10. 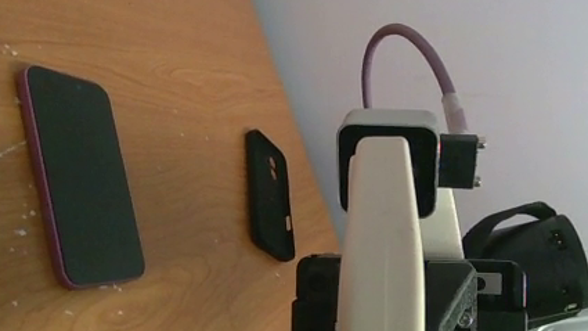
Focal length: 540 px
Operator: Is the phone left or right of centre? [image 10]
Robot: left
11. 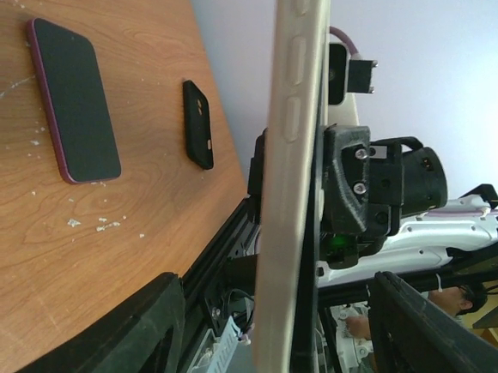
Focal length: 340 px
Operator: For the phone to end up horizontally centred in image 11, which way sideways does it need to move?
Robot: right
